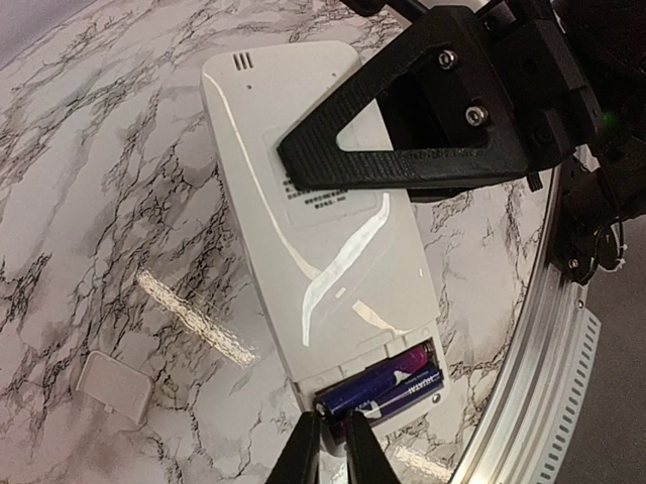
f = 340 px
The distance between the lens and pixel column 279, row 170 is 0.093 m.
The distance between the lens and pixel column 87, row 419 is 0.188 m.
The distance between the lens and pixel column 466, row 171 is 0.097 m.
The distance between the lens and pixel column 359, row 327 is 0.099 m.
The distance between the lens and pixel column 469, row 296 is 0.287 m.
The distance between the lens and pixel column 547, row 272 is 0.319 m.
